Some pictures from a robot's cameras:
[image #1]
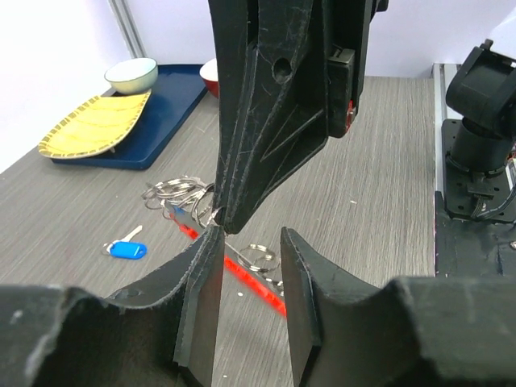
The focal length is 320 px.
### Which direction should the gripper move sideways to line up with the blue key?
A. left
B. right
A

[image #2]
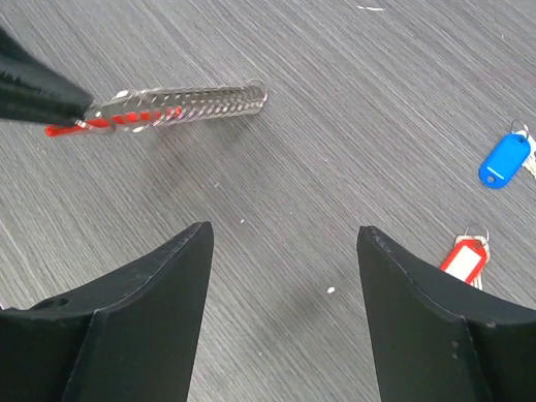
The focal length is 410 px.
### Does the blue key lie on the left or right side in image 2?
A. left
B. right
B

